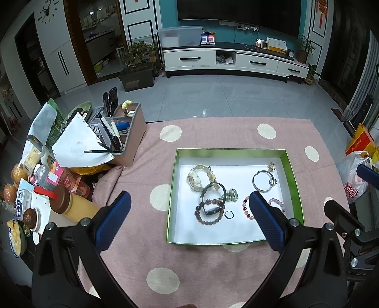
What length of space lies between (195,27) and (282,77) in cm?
133.4

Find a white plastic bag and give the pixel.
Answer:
(355, 180)

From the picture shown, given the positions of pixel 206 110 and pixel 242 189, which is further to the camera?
pixel 206 110

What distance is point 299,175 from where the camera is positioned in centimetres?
33.9

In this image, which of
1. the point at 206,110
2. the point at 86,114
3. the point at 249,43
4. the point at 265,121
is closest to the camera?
the point at 86,114

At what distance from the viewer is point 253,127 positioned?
460 millimetres

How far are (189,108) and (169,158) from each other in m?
0.915

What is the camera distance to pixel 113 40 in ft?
7.793

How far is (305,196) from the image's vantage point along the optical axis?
0.297 meters

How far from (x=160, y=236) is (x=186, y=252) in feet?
0.225

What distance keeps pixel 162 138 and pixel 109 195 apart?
23.3 centimetres

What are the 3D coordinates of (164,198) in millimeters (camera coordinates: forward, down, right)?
(334, 117, -61)

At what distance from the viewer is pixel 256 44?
1.418 m

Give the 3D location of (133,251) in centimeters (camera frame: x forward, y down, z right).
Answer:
(25.4, 22.9, -12.7)

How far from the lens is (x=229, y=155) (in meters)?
0.338

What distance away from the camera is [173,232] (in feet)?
0.867

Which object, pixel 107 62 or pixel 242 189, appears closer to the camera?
pixel 242 189

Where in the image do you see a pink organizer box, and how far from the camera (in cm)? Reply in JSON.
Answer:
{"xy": [128, 139], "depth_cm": 36.0}

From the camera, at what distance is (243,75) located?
5.251ft
